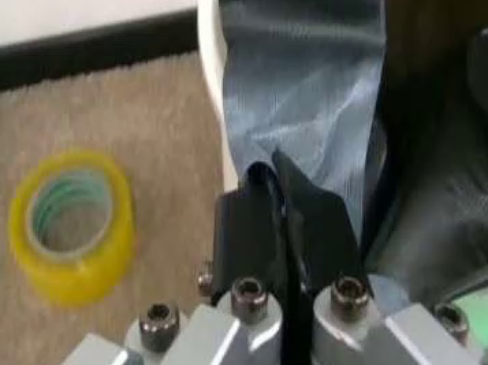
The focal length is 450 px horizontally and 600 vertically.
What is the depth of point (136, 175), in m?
0.520
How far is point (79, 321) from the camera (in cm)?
43.9
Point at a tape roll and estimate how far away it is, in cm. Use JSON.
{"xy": [78, 275], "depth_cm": 42.5}
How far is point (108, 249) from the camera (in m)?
0.435
